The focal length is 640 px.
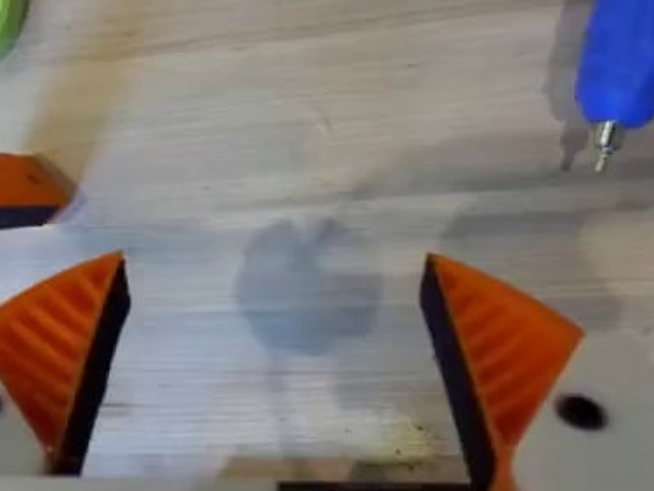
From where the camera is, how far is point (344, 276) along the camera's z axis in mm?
346

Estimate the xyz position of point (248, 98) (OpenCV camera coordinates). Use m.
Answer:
(-0.043, -0.080, 0.343)

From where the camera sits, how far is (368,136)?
13.36 inches

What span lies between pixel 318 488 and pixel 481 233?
16.5cm

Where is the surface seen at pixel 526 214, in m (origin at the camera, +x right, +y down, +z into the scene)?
(0.101, -0.016, 0.336)

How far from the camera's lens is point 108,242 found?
356mm

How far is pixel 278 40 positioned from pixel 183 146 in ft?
0.254

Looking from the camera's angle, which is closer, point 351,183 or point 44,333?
point 44,333

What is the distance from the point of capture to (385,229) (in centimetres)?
34.2

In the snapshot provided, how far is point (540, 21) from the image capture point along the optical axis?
0.328m

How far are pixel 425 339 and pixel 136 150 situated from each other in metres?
0.191

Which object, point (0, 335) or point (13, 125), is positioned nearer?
point (0, 335)

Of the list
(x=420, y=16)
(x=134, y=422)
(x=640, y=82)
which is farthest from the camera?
(x=134, y=422)

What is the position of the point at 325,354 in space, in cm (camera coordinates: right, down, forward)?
(-0.1, 6.0, 35.0)

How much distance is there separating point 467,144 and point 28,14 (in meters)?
0.256

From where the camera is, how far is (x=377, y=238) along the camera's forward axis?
343 millimetres

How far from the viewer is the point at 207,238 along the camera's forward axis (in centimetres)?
35.1

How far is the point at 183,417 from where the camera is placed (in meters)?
0.360

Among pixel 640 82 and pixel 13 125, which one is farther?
pixel 13 125

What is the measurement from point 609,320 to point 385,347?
11.2 centimetres

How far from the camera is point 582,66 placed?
303 millimetres

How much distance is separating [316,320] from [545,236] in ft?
0.412

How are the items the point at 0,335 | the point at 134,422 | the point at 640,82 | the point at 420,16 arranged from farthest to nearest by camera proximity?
the point at 134,422 → the point at 420,16 → the point at 640,82 → the point at 0,335
